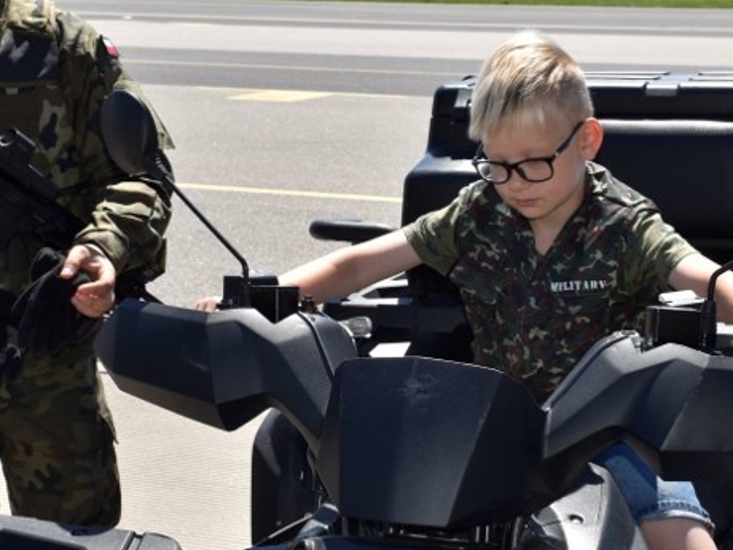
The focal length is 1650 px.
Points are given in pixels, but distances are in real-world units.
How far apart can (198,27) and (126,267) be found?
26911 millimetres

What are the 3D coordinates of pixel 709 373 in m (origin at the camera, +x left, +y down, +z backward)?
(-0.45, 0.13, -2.18)

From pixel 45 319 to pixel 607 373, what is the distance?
1.36 m

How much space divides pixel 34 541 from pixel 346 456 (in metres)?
0.63

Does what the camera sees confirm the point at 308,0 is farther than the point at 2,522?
Yes

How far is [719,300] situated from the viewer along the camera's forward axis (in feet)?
9.86

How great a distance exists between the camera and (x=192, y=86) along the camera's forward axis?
19045 millimetres

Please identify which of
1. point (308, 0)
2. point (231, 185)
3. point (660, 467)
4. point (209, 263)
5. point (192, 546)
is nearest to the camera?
point (660, 467)

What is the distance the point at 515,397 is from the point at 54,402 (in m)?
1.77

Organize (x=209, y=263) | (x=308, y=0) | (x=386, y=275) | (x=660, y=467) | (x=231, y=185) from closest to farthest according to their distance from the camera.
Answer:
1. (x=660, y=467)
2. (x=386, y=275)
3. (x=209, y=263)
4. (x=231, y=185)
5. (x=308, y=0)

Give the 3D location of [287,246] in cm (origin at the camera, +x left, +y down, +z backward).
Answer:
(46, -17, -962)

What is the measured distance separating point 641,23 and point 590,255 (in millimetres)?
31157

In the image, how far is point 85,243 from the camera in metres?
3.47

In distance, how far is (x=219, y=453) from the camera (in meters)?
5.85

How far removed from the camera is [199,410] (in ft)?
8.58

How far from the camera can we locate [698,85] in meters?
4.35

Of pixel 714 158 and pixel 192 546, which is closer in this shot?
pixel 714 158

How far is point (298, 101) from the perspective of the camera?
17.5 m

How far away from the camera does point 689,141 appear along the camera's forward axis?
4.16 m

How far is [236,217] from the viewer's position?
34.6ft

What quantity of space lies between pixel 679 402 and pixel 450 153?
227 cm

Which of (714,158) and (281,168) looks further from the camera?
(281,168)

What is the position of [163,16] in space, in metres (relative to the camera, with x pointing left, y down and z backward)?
(4.19, -5.32, -33.85)
